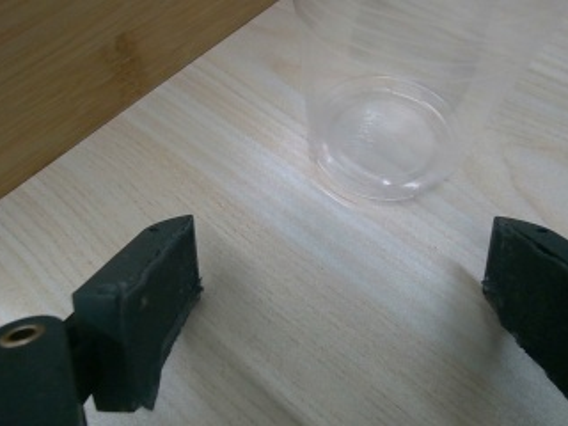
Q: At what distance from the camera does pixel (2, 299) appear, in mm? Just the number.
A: 107
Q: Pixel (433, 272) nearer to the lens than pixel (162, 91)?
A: Yes
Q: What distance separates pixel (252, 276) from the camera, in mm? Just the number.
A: 106
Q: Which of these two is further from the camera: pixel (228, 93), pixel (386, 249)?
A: pixel (228, 93)
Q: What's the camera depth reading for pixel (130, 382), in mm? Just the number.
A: 62
